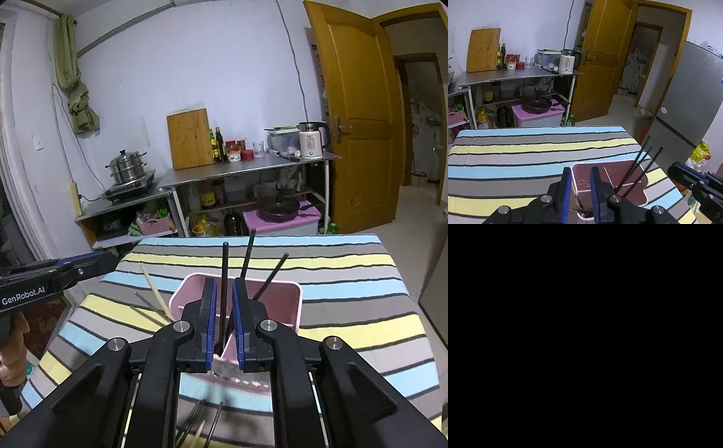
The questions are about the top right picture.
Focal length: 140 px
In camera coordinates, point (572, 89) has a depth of 1.48 meters.
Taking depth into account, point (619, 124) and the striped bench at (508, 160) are 2.01 meters apart.
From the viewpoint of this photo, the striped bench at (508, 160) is 0.35 meters away.
